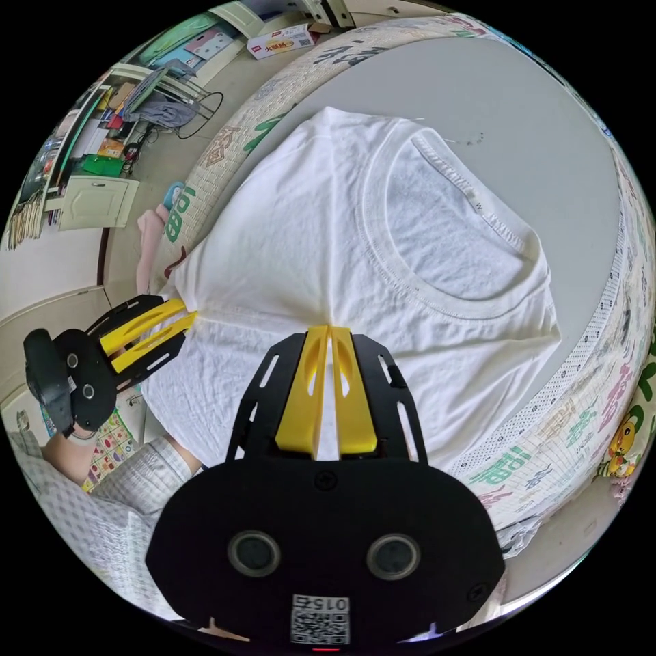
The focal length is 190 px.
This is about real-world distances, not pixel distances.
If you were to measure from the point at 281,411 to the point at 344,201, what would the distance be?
179mm

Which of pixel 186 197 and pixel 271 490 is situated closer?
pixel 271 490

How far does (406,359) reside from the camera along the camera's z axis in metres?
0.181

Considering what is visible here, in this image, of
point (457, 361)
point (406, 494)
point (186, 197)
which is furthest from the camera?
point (186, 197)

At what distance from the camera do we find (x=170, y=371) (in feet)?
0.954

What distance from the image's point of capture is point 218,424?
29.1 centimetres

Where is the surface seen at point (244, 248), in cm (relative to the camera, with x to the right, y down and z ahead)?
(-9.6, -9.5, 19.2)

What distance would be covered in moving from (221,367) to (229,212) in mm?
207

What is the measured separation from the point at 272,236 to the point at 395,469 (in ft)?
0.689

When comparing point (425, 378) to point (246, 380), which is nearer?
point (425, 378)

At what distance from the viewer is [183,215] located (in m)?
0.212

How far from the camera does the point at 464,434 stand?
178 millimetres

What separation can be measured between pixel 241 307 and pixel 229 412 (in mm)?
180

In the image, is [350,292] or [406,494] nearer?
[406,494]

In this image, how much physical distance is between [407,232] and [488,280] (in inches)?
3.62

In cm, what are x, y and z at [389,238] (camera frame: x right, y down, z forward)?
(5.4, -8.6, 15.6)

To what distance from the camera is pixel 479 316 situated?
15.2cm

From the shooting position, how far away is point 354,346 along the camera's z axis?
101 mm

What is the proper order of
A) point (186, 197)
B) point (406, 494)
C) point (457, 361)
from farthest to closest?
point (186, 197)
point (457, 361)
point (406, 494)

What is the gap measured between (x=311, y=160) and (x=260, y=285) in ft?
0.476

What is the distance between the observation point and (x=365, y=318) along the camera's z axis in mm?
182

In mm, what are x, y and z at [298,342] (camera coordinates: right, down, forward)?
(-17, 5, 104)

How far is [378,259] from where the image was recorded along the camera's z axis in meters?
0.163
